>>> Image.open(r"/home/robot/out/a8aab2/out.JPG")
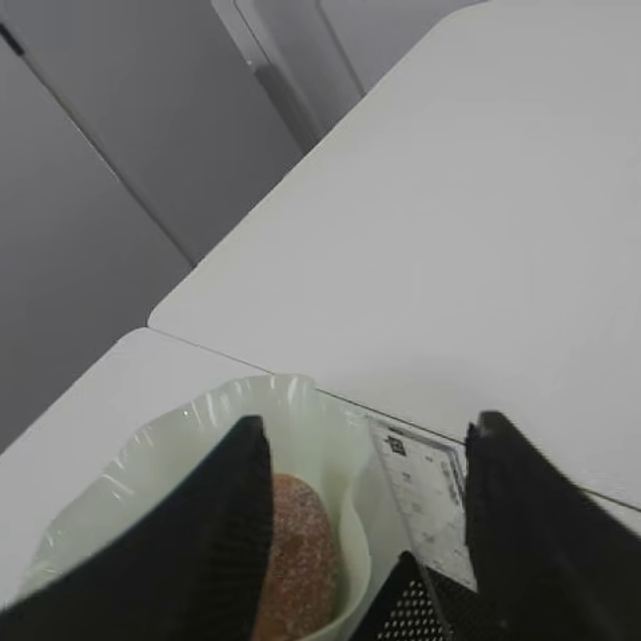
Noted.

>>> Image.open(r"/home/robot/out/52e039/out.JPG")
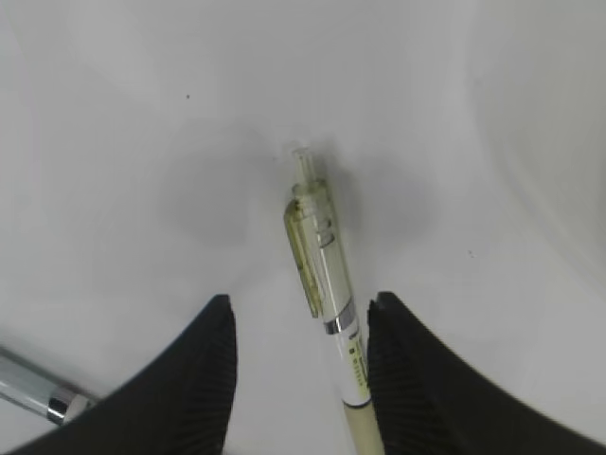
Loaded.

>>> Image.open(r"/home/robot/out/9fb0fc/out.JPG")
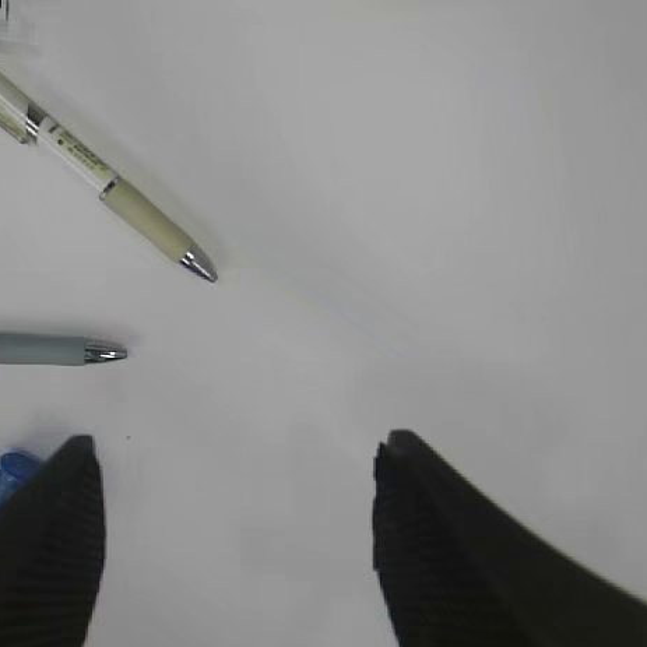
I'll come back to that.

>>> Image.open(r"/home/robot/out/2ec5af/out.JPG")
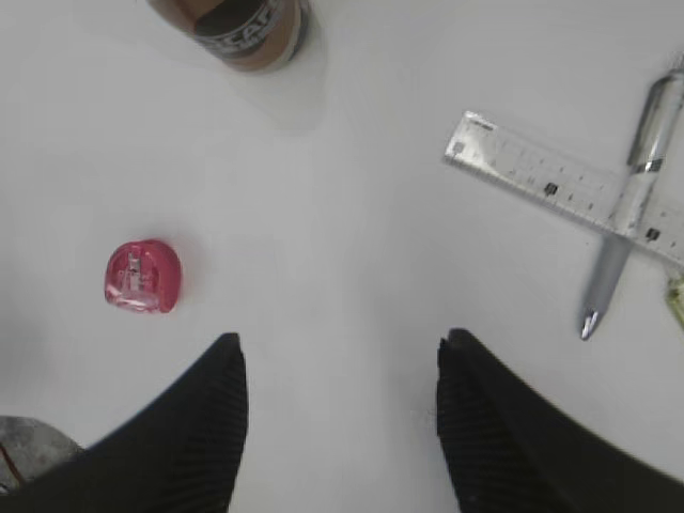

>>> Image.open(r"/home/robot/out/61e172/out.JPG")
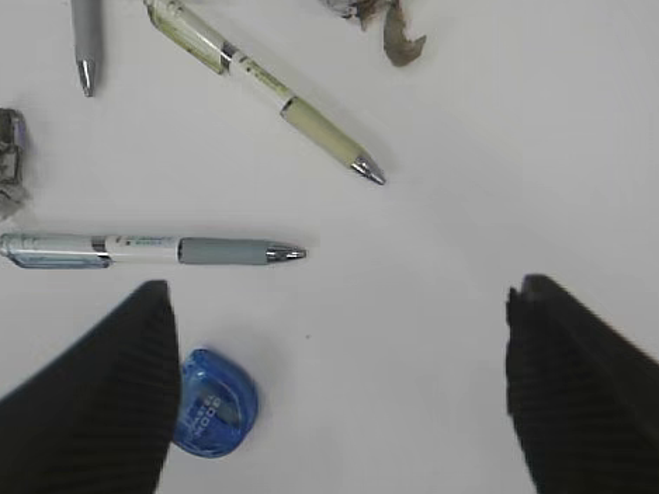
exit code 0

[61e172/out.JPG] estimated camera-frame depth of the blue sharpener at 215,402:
28.9 cm.
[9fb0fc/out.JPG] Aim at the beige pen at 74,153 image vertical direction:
Up.
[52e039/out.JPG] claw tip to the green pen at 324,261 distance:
2.8 cm.
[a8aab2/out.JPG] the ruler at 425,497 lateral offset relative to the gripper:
Right 1.6 cm.
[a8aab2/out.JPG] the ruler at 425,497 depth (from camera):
16.5 cm.
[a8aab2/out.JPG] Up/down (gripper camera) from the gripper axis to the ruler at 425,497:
Down.
